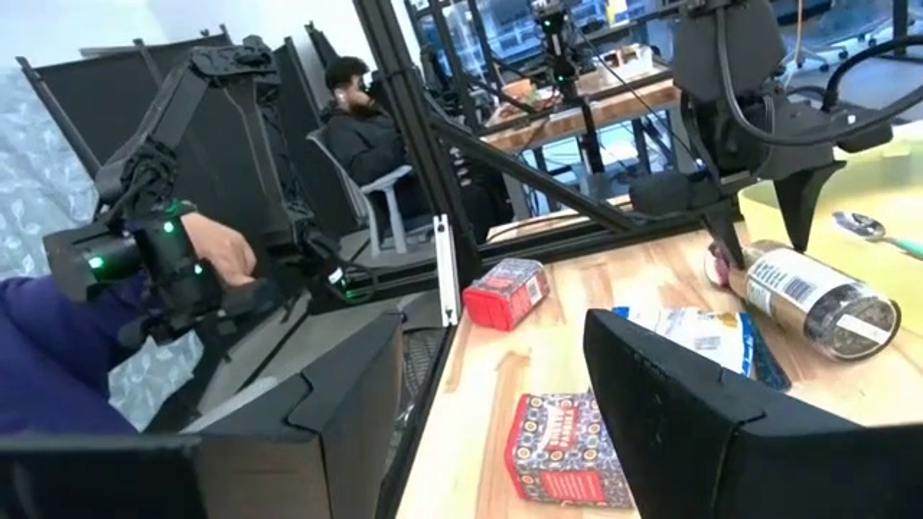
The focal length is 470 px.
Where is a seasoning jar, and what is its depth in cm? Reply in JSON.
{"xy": [818, 302], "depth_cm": 33.8}
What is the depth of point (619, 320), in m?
0.105
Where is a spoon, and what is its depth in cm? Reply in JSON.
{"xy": [860, 224], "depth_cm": 45.4}
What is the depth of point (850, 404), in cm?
31.0
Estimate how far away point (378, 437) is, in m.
0.086
